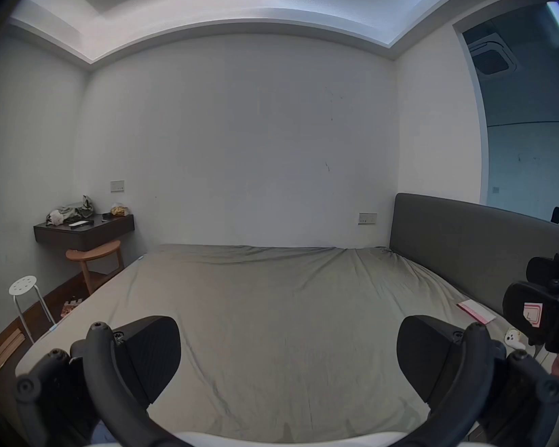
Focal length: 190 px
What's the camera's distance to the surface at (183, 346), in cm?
49.7 centimeters.
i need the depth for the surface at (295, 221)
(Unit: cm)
148.2 centimeters.
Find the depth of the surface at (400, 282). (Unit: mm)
941 millimeters.
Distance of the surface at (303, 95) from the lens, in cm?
128.2 centimeters.
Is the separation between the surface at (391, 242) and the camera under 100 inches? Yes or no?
Yes.
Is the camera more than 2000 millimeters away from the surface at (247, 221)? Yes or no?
No.
